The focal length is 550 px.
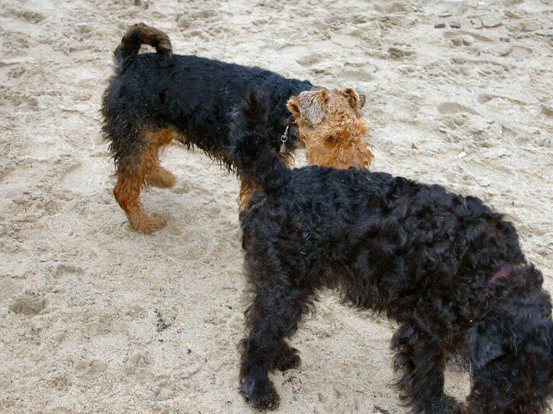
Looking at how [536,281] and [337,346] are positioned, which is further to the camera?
[337,346]

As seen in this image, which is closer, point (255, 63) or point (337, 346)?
point (337, 346)

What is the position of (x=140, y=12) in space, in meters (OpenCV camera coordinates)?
(-1.55, -2.23, 6.48)

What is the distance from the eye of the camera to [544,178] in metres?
4.33

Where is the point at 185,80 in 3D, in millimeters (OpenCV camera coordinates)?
(-601, -849, 3750)

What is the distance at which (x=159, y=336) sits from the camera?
3.43 meters

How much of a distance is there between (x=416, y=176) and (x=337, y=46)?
2.08 meters

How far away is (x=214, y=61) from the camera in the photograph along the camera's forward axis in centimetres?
389

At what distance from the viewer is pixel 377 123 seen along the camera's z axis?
491cm

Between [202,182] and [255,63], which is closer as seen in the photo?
[202,182]

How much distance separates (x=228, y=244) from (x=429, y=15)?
12.8ft

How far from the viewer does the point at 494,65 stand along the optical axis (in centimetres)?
551

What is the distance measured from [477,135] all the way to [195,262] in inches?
105

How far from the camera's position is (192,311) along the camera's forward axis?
143 inches

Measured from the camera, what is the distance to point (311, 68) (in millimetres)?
5495

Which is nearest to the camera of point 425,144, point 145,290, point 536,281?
point 536,281

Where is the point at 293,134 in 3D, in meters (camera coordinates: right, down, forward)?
(0.12, -0.48, 3.68)

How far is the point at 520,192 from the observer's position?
166 inches

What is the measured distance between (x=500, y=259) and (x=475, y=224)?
20 cm

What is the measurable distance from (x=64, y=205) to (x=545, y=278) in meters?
3.52

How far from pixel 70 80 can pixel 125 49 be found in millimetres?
1884

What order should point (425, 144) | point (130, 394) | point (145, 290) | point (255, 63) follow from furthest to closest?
point (255, 63) → point (425, 144) → point (145, 290) → point (130, 394)

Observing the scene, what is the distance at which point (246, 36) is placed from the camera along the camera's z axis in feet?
19.7
